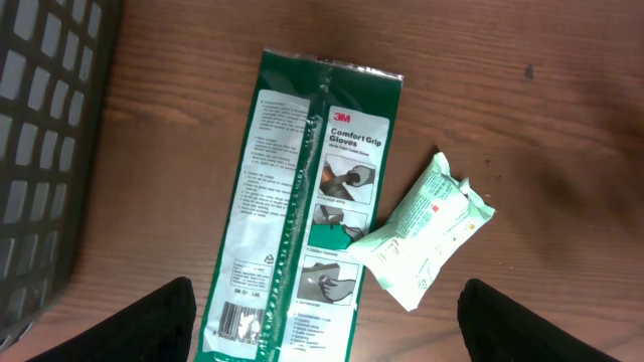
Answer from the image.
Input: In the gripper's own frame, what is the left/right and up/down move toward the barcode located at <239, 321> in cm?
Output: 7.2 centimeters to the left; 15.7 centimeters down
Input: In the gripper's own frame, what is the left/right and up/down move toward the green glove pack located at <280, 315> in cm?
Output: 3.8 centimeters to the left; 15.6 centimeters down
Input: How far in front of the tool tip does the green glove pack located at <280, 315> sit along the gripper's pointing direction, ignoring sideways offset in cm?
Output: 13.2 centimeters
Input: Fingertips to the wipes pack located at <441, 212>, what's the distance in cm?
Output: 21.7 centimeters
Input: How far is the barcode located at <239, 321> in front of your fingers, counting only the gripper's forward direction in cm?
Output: 12.6 centimeters
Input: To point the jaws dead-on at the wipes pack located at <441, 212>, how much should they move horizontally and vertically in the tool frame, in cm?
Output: 10.2 centimeters to the right; 7.8 centimeters down
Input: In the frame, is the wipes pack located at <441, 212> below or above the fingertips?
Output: above
